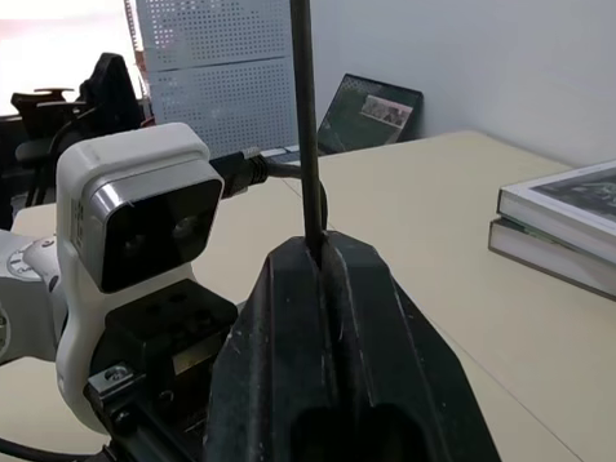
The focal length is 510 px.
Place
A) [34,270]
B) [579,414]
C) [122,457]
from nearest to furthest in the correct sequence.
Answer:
[122,457], [34,270], [579,414]

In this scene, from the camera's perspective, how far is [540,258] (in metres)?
0.49

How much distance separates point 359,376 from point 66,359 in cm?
14.5

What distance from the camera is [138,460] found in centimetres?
13.7

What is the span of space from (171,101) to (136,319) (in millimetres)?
1311

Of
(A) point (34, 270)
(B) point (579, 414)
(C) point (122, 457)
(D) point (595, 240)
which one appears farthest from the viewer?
(D) point (595, 240)

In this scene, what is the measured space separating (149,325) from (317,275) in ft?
0.34

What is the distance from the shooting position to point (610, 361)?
1.264 feet

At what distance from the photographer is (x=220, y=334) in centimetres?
17.2

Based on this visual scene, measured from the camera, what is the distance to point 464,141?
0.84 m

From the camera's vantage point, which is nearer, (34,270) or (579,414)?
(34,270)

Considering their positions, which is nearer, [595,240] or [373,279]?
[373,279]

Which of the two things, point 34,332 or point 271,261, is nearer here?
point 271,261

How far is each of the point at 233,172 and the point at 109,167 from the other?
0.173ft

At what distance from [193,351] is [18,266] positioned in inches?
4.12

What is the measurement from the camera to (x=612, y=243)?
0.43 metres

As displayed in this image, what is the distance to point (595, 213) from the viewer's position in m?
0.46

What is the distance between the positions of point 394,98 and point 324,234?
3.223ft

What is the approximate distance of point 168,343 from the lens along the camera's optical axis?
160 millimetres

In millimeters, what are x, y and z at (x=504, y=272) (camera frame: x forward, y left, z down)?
(497, -183, 39)

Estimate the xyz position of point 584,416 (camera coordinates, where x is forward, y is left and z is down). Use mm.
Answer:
(341, -173, 116)

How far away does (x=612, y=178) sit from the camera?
524 millimetres

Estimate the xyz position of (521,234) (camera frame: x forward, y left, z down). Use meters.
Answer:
(0.502, -0.201, 0.002)
